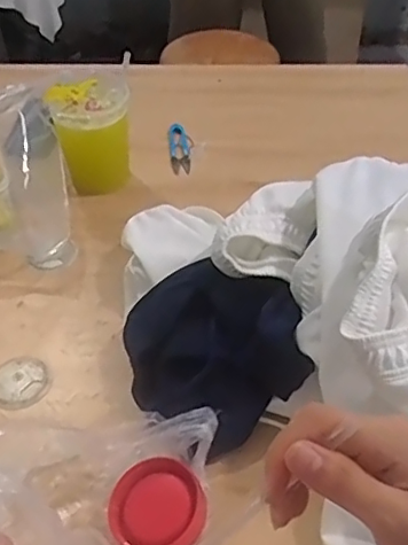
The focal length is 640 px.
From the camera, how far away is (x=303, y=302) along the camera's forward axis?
0.63 metres

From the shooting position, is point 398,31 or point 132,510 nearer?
point 132,510

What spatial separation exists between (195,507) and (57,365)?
9.59 inches

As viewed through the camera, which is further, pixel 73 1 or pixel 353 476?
pixel 73 1

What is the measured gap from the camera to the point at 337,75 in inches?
43.58

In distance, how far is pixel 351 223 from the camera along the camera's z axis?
60.0 cm

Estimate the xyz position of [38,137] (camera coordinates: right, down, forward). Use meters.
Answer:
(-0.229, -0.188, 0.898)

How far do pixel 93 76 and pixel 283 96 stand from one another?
1.177ft

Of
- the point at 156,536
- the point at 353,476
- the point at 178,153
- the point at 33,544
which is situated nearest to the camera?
the point at 353,476

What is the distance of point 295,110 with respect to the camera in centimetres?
108.2

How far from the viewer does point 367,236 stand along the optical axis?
56.9 centimetres

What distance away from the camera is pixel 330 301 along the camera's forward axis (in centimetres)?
58.2

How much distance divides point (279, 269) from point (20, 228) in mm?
375

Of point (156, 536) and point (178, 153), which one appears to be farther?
point (178, 153)

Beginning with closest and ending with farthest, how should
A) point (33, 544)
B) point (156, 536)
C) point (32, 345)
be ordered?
point (33, 544), point (156, 536), point (32, 345)

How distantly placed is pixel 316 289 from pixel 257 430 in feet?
0.53

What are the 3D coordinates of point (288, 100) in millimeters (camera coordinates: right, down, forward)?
(145, -296, 1094)

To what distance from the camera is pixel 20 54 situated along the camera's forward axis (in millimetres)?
2299

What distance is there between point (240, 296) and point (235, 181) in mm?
317

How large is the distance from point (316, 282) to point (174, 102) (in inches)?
22.91

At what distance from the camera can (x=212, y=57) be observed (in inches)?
58.26

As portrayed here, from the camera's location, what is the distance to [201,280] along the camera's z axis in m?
0.69

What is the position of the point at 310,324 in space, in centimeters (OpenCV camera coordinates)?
(10.0, 4.9, 59.9)
